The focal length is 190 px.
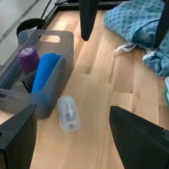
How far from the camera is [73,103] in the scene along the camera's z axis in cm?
34.2

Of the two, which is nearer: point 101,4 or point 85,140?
point 85,140

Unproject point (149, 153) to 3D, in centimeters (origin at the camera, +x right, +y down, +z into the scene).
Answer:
(2.4, 2.6, 7.5)

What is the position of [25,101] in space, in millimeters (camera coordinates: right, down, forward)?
(-100, 28, 302)

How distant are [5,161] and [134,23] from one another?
478 millimetres

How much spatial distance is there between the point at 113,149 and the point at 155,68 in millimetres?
199

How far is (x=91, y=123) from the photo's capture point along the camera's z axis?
1.100ft

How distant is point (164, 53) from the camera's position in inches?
16.53

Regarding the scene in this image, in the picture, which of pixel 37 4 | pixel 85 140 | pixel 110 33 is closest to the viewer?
pixel 85 140

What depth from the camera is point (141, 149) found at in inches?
3.14

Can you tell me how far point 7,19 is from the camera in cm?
278.9

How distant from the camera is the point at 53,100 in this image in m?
0.352

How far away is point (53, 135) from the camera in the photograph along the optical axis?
32.0 centimetres

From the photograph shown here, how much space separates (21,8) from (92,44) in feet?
9.845

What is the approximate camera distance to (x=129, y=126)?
8.8 cm

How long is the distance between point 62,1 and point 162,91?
516mm

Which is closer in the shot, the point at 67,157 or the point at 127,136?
the point at 127,136

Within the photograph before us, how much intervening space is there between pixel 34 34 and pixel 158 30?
0.352m

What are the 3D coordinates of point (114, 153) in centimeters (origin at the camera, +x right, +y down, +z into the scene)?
(4.5, 10.5, 29.5)

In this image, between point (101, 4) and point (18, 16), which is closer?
point (101, 4)

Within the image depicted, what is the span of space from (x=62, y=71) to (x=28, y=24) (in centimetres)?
28.8

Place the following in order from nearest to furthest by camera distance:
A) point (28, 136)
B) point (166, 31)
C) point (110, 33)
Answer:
point (28, 136) → point (166, 31) → point (110, 33)

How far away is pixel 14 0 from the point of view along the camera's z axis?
132.57 inches
